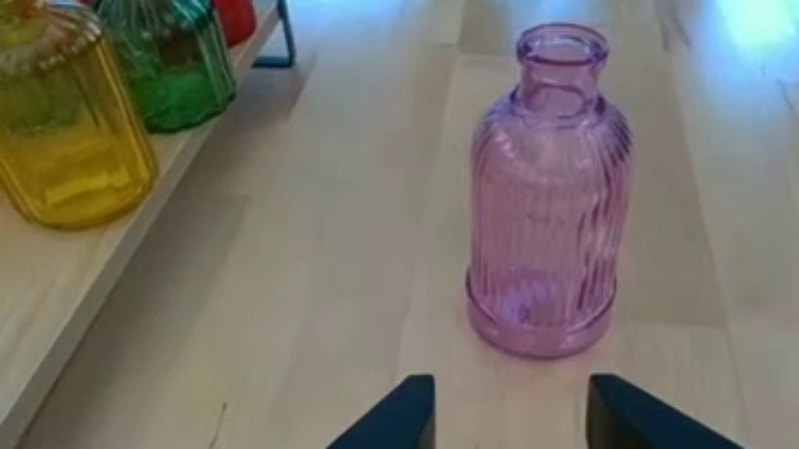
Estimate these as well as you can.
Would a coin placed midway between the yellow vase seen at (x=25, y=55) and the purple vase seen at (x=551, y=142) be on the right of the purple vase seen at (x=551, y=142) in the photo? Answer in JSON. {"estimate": "no"}
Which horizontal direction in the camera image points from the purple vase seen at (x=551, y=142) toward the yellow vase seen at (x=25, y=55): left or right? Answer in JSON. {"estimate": "left"}
